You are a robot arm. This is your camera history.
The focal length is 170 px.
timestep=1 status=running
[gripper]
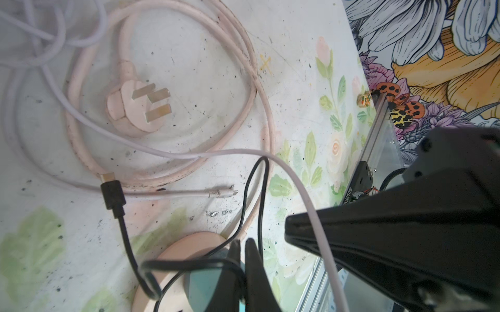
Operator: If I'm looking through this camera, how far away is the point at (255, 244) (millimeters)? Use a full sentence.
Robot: Measured from the camera, the point at (255, 244) is 87 millimetres away.
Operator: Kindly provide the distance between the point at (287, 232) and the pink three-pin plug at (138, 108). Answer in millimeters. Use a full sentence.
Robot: Between the point at (287, 232) and the pink three-pin plug at (138, 108), the distance is 122 millimetres.
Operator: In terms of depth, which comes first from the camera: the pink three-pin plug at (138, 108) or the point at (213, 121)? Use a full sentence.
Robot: Between the point at (213, 121) and the pink three-pin plug at (138, 108), the nearer to the camera turns out to be the pink three-pin plug at (138, 108).
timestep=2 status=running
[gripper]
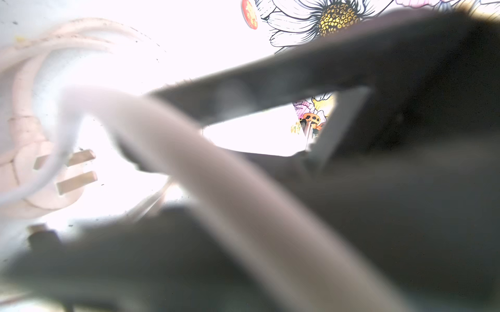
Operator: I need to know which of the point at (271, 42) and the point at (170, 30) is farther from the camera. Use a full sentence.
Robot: For the point at (271, 42) versus the point at (170, 30), the deeper object is the point at (271, 42).
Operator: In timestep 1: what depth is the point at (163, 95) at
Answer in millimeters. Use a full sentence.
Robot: The distance from the camera to the point at (163, 95) is 127 millimetres.
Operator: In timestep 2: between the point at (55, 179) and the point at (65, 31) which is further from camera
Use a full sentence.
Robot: Comparing the point at (65, 31) and the point at (55, 179), the more distant object is the point at (65, 31).
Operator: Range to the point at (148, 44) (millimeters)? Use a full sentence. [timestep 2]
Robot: The range from the camera to the point at (148, 44) is 167 millimetres.
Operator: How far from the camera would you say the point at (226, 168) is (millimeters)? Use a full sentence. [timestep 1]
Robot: The camera is separated from the point at (226, 168) by 193 millimetres.
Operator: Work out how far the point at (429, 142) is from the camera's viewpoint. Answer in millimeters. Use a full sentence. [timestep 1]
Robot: From where the picture was taken, the point at (429, 142) is about 99 millimetres away.
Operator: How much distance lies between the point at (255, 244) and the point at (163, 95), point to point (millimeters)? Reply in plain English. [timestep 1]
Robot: Straight-line distance, the point at (255, 244) to the point at (163, 95): 111 millimetres.
